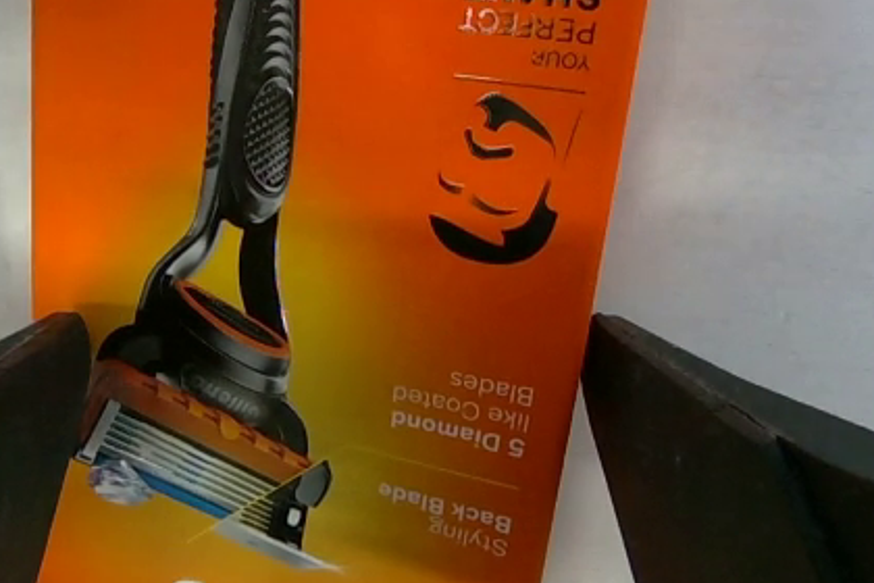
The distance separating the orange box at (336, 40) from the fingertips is 5.1 cm.
